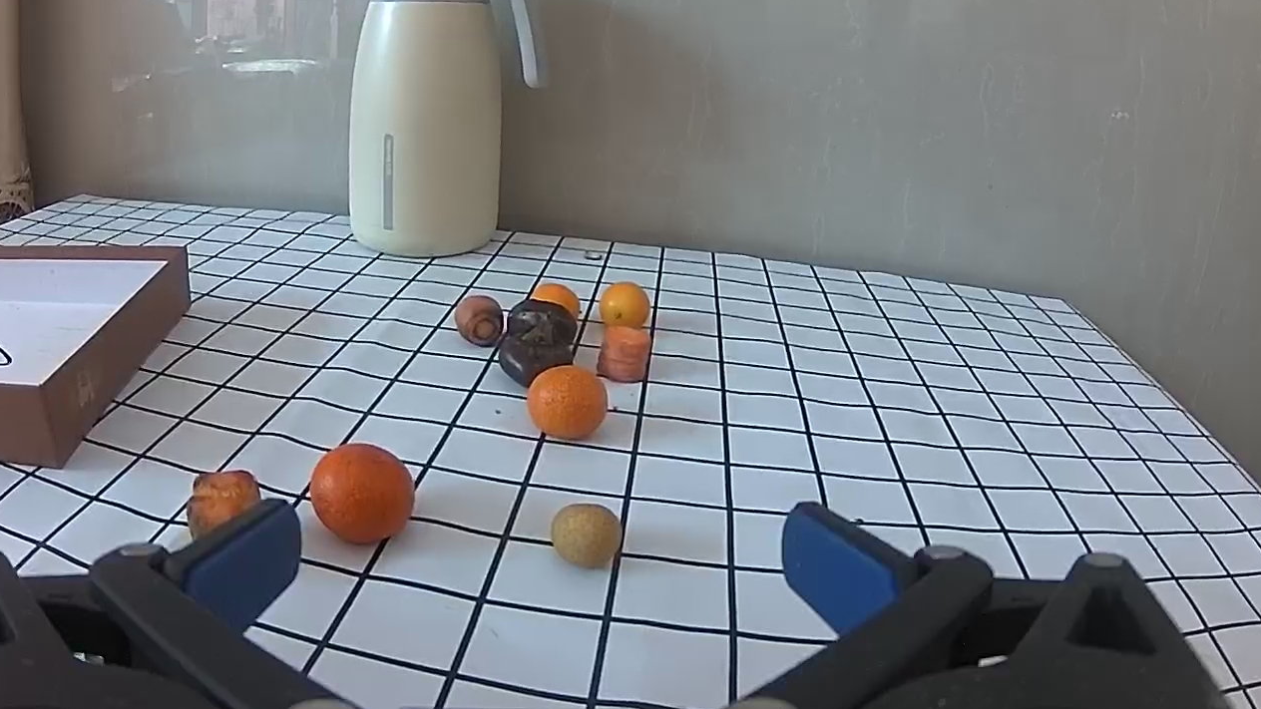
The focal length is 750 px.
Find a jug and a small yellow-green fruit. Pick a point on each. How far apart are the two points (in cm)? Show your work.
Jug: pixel (426, 79), depth ≈ 57.0 cm
Small yellow-green fruit: pixel (588, 533), depth ≈ 28.0 cm
Difference across the image ≈ 30.3 cm
Depth difference = 57.0 − 28.0 = 29.0 cm
Straight-line distance = √(difference across the image² + depth difference²) = √(30.3² + 29.0²) = 41.9 cm
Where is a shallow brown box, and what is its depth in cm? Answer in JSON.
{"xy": [66, 317], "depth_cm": 46.1}
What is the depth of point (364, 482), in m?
0.281
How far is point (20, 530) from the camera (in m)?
0.265
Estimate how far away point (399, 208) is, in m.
0.606
